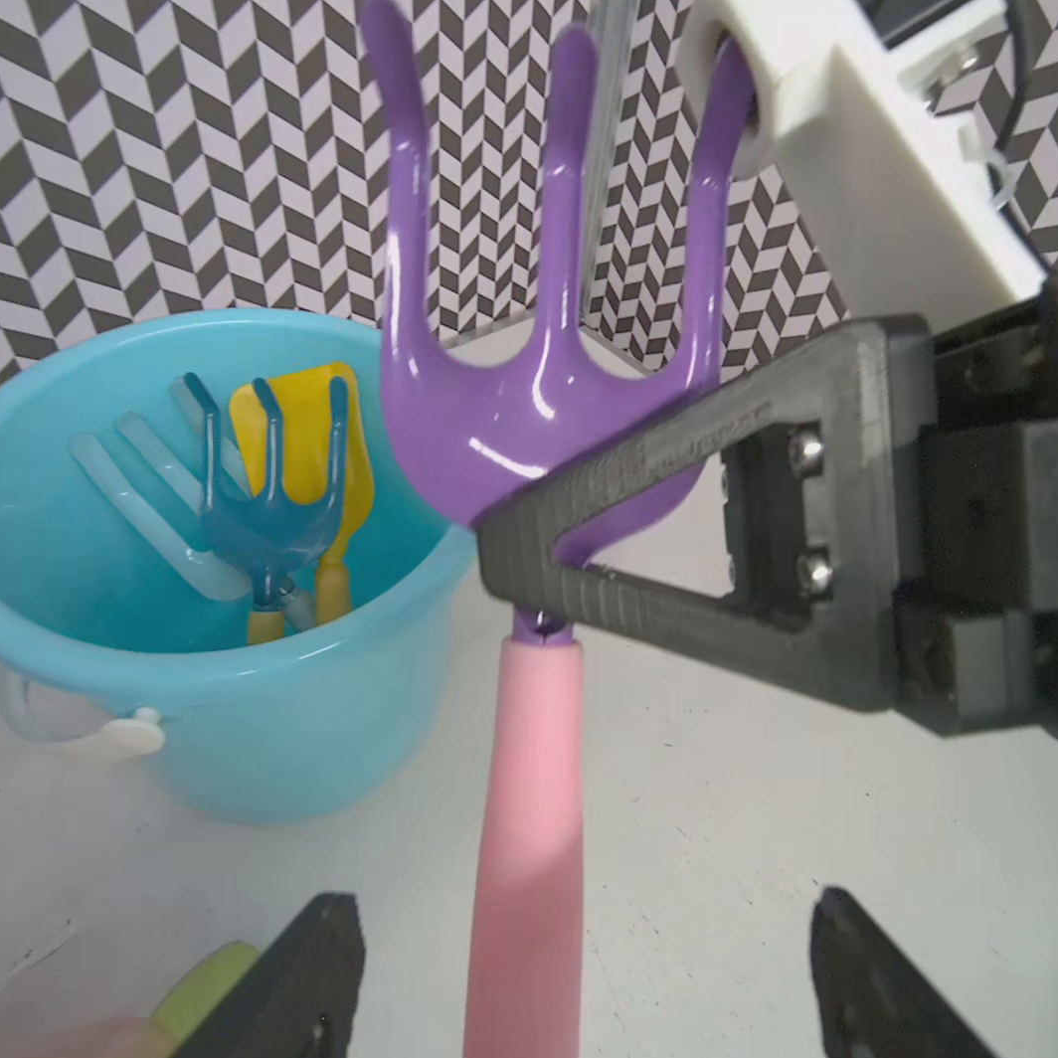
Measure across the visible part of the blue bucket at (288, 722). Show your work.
True span: about 25.2 cm
Opposite edges: (98, 336), (316, 814)
Span in pixels = sqrt((316 - 98)^2 + (814 - 336)^2) = 525 px
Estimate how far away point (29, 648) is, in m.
0.214
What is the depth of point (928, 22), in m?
0.126
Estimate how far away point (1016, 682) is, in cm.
10.6
